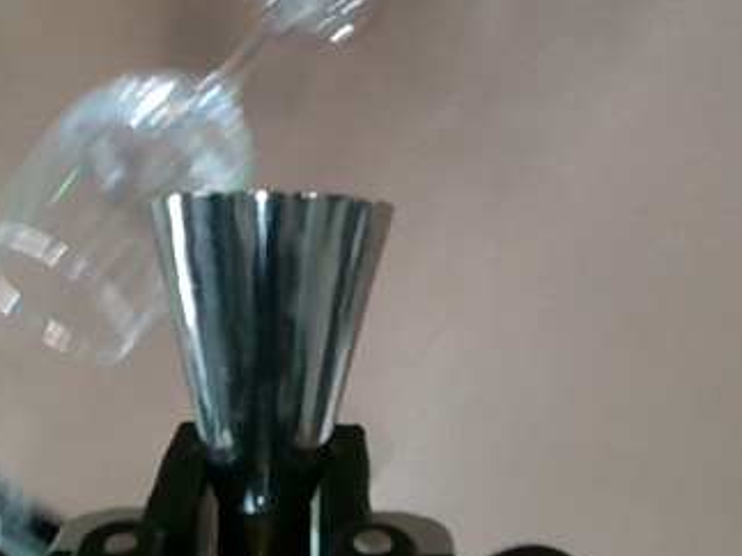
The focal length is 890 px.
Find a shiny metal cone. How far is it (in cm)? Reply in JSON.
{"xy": [267, 269], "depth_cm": 13.5}
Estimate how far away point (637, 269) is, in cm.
45.4
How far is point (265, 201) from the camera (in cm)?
13.3
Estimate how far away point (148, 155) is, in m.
0.334
